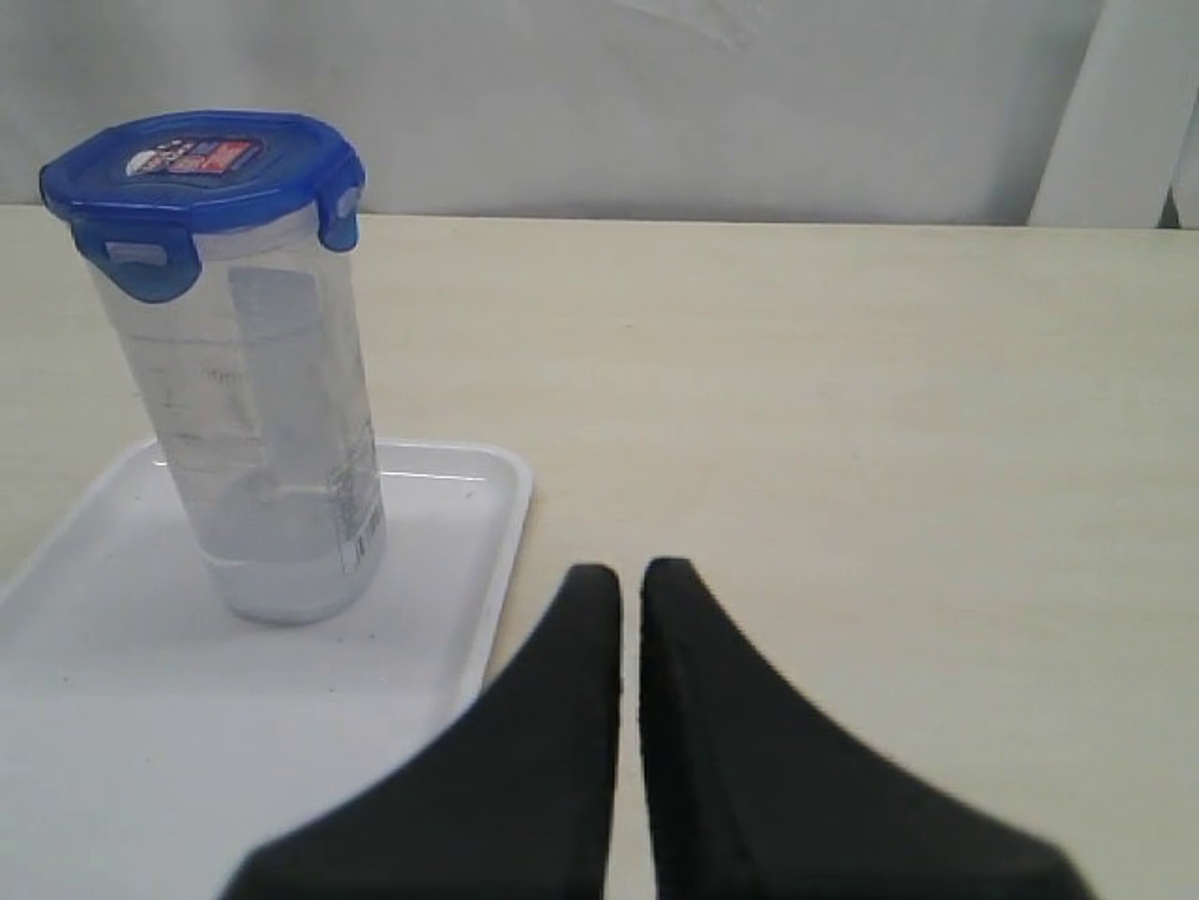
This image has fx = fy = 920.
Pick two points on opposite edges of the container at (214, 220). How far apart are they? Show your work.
True span ≈ 18.4 cm
Edge pixels: (172, 115), (375, 568)
Span in pixels = √((375 - 172)² + (568 - 115)²) = 496 px
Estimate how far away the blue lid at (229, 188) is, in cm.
25.7
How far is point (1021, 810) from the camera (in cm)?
30.5
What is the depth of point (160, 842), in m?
0.29
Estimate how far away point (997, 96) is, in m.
0.69
